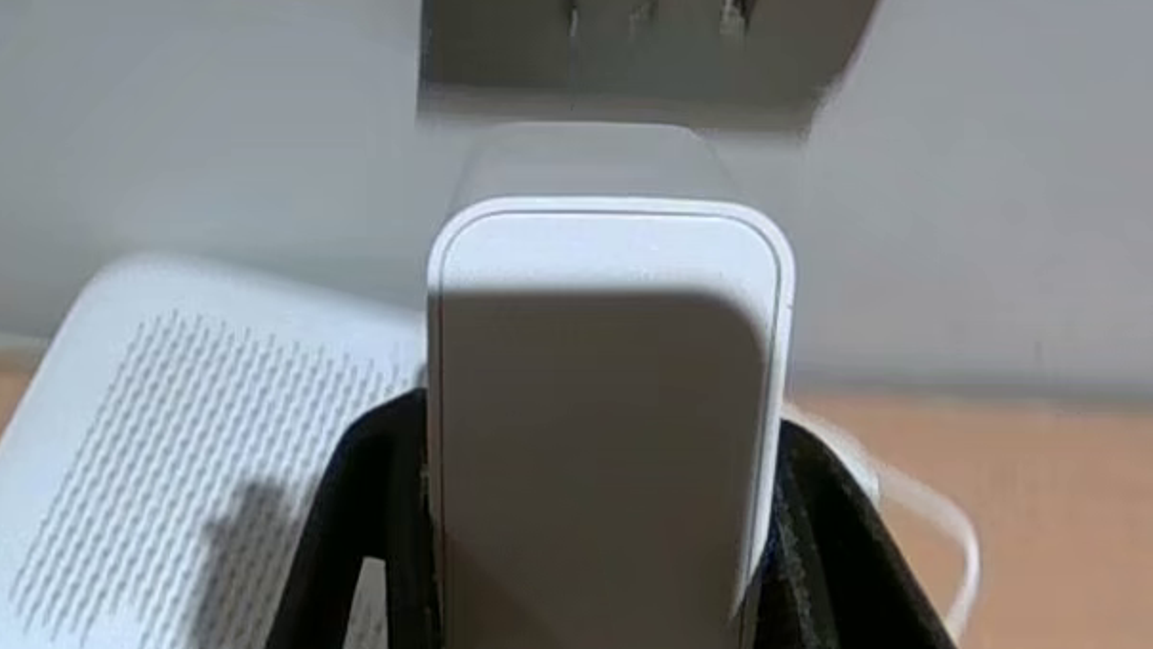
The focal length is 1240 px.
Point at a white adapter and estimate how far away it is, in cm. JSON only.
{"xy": [606, 275], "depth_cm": 9.7}
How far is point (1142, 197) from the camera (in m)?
0.309
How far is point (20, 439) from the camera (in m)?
0.291
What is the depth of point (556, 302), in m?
0.098
